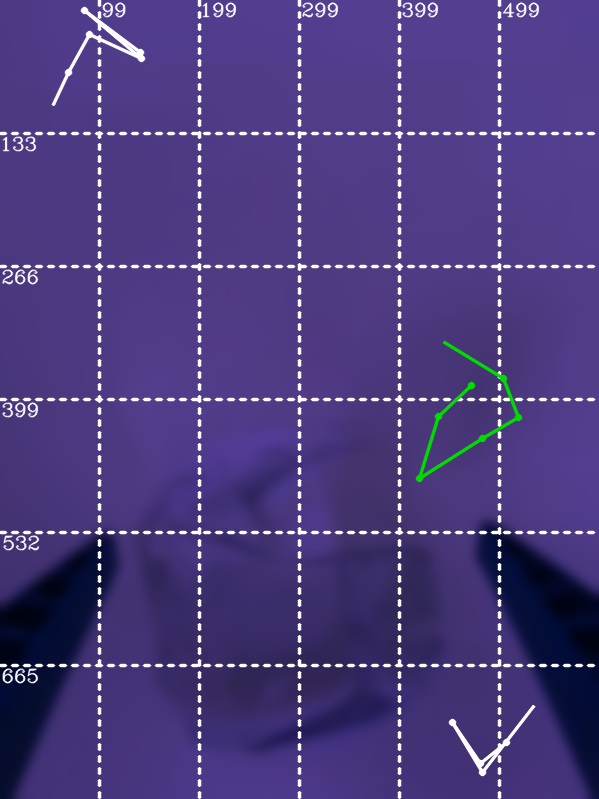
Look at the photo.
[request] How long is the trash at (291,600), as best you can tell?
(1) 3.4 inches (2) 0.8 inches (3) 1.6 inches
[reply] 1
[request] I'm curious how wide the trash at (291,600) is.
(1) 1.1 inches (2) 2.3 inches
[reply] 2
